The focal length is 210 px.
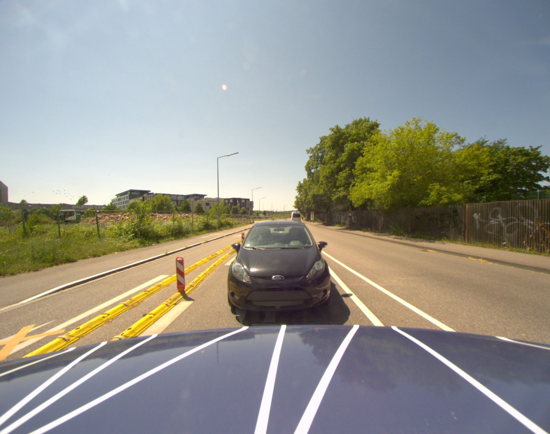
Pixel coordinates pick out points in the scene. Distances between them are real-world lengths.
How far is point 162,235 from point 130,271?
7.59 metres

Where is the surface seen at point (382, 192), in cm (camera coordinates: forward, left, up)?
(1305, -675, 154)

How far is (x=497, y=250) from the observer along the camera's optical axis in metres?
8.69

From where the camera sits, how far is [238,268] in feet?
11.1

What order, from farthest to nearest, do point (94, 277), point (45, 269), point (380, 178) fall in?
point (380, 178)
point (45, 269)
point (94, 277)

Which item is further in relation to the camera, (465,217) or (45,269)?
(465,217)

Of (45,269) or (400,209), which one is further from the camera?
(400,209)

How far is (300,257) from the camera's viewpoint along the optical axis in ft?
12.1

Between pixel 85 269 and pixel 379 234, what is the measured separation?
1785 cm

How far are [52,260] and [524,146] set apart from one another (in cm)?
7000

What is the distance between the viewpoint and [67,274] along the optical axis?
6714mm

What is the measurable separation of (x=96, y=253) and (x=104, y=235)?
17.1 feet

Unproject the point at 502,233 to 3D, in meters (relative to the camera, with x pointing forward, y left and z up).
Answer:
(8.81, -9.87, -0.72)

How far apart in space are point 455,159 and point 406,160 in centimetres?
272

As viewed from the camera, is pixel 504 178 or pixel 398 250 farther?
pixel 504 178

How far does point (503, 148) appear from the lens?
4747 cm

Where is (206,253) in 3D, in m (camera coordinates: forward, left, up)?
(10.38, 3.22, -1.74)

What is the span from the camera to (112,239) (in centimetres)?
1282

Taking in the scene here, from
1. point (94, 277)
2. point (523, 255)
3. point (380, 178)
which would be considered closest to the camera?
point (94, 277)

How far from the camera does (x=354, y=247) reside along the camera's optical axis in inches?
457

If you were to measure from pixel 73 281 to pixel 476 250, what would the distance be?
1501 centimetres

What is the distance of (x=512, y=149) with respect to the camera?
43177mm

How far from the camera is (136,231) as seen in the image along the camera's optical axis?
41.1ft
